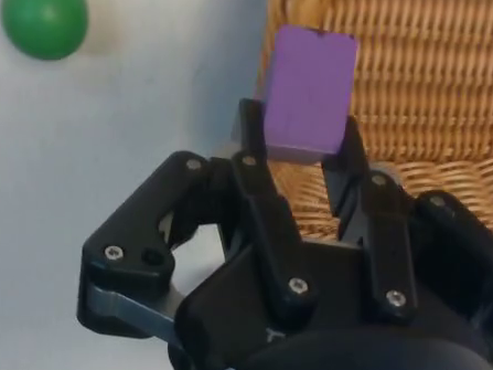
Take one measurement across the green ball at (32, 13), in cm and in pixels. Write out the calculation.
Physical size ≈ 4.3 cm
Endpoints: (0, 13), (88, 13)
Size in the image = 88 - 0 = 88 px
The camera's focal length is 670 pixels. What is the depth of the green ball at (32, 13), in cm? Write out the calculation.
Depth = focal length · physical size / size in the image = 670 · 4.3 / 88 = 32.7 cm
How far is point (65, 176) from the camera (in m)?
0.43
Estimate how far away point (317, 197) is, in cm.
38.6
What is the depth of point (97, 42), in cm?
37.2
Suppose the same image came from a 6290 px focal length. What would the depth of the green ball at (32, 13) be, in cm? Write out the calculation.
Depth = focal length · physical size / size in the image = 6290 · 4.3 / 88 = 307.4 cm
